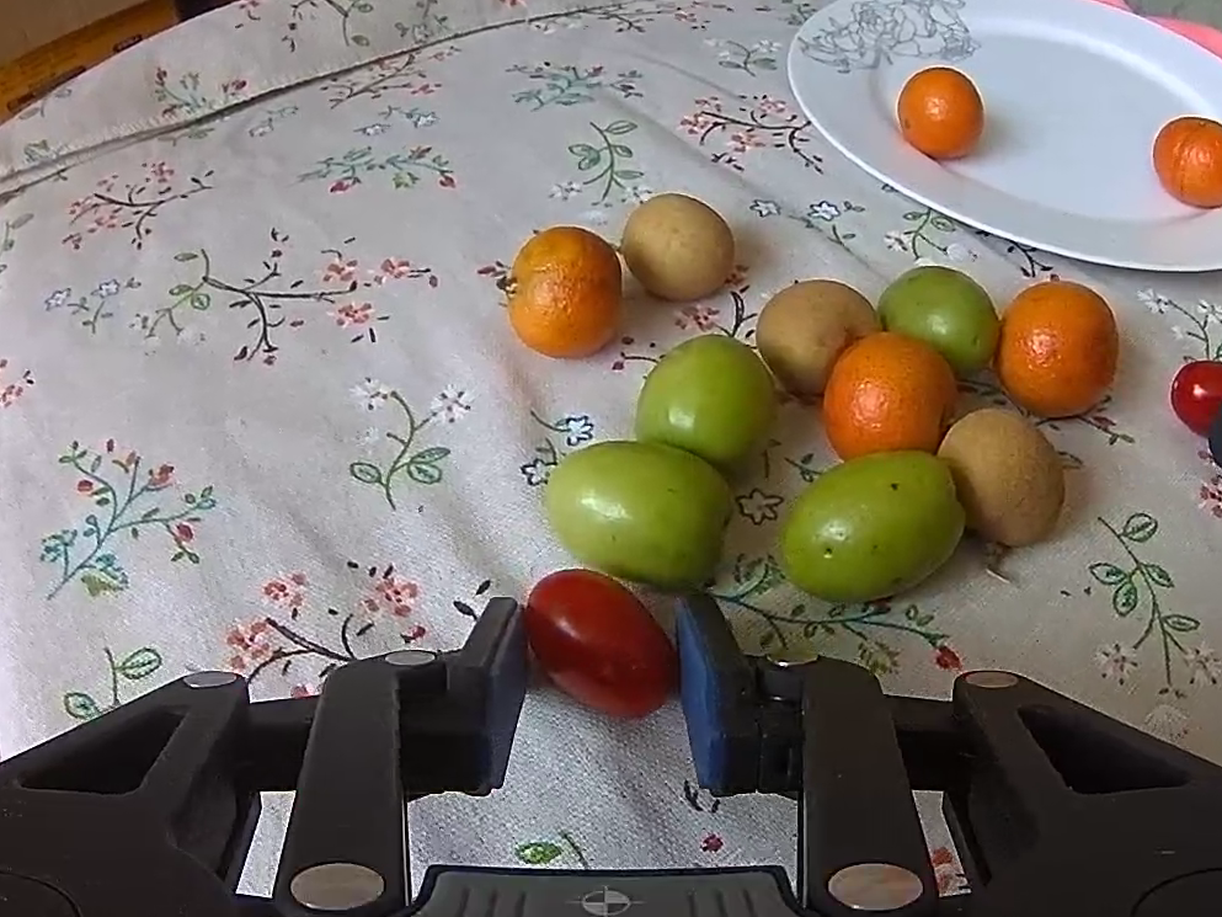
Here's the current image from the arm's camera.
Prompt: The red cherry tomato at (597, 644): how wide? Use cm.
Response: Roughly 2.0 centimetres.

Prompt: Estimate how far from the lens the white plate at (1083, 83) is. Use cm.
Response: Roughly 31.8 centimetres.

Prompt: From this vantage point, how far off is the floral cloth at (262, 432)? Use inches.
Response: Roughly 8.3 inches.

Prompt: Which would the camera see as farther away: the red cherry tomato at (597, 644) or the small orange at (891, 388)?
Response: The small orange.

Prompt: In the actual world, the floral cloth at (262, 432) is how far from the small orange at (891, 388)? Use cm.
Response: Roughly 14.4 centimetres.

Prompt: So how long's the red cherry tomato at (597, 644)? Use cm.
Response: Roughly 2.9 centimetres.

